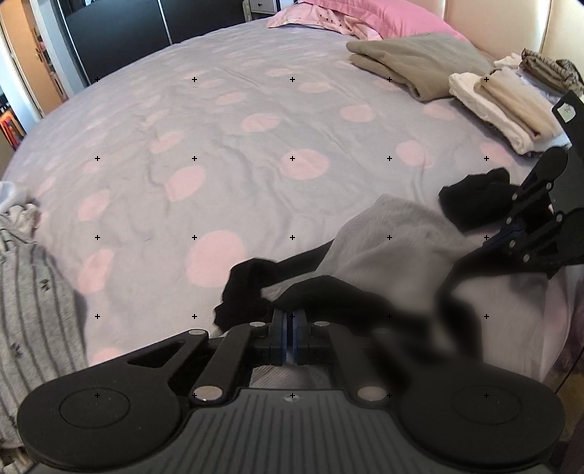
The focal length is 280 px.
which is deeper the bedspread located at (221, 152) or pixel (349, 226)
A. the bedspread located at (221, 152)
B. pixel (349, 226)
A. the bedspread located at (221, 152)
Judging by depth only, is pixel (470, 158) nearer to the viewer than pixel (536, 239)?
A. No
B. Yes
A. No
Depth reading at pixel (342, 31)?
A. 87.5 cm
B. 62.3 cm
A. 87.5 cm
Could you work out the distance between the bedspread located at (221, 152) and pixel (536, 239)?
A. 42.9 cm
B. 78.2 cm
A. 42.9 cm
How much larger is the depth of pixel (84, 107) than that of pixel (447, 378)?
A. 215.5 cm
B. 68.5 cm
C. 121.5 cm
B. 68.5 cm
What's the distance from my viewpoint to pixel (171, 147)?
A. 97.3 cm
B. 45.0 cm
B. 45.0 cm
